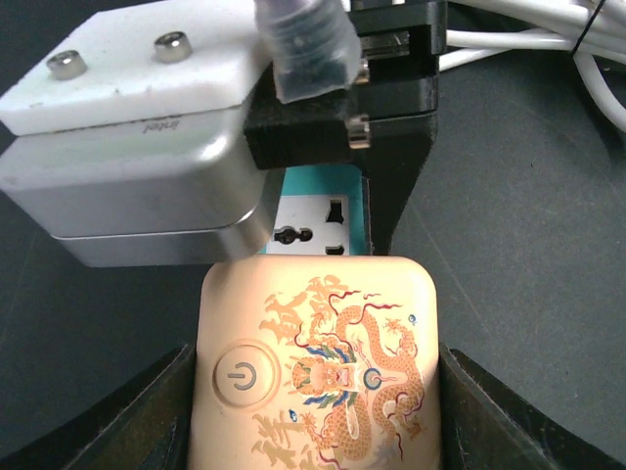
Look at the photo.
Seen from the camera, the cream plug at x=318, y=333 lies at a depth of 8.9 centimeters.
Point x=191, y=172 has a depth from the camera of 6.2 centimeters.
The camera sees point x=227, y=432 at a depth of 8.5 centimeters.
Along the camera's viewing axis, point x=245, y=165 is 6.9 centimeters out.
The camera's distance to point x=310, y=426 comes out to 8.4 centimeters.
Of point x=72, y=169 and point x=371, y=324, the more remote from the camera is point x=371, y=324.
The vector from the cream plug at x=318, y=333 to point x=72, y=169 has a length of 6.0 centimeters.
